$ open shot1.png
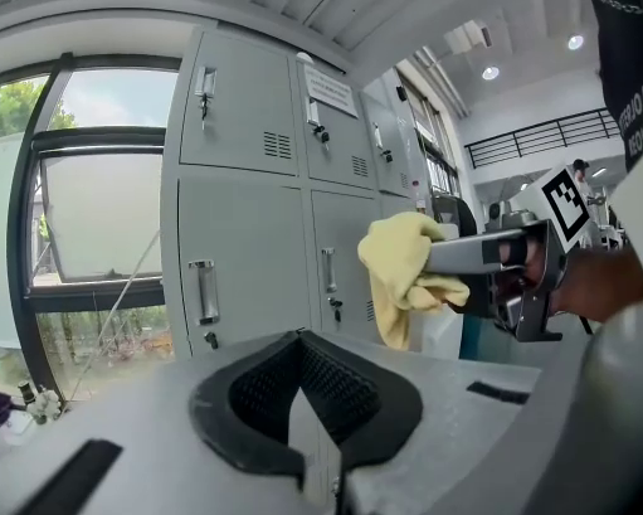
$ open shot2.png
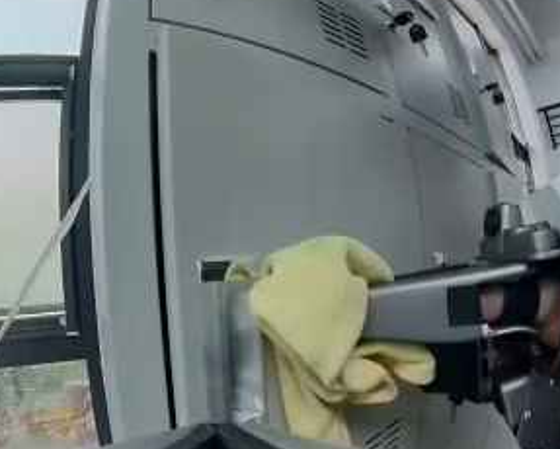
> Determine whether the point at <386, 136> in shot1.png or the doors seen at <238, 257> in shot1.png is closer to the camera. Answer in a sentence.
The doors seen at <238, 257> in shot1.png is the nearer one.
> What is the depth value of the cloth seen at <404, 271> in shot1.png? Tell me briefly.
0.155 metres, roughly.
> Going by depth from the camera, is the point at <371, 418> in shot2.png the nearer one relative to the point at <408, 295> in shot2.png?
No
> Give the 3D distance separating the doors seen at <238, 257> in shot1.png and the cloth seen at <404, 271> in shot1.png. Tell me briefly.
Around 0.280 metres, point to point.
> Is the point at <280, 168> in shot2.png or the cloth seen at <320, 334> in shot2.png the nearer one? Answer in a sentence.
It's the cloth seen at <320, 334> in shot2.png.
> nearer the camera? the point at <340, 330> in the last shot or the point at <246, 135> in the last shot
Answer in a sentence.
That's the point at <340, 330> in the last shot.
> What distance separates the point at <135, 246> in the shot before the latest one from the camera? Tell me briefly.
0.782 metres or so.
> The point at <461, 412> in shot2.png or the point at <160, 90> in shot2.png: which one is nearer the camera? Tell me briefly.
the point at <160, 90> in shot2.png
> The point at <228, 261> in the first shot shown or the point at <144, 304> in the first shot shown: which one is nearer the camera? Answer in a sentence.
It looks like the point at <228, 261> in the first shot shown is nearer.
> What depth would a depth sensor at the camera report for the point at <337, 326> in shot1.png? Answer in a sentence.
The camera is 0.496 metres from the point at <337, 326> in shot1.png.
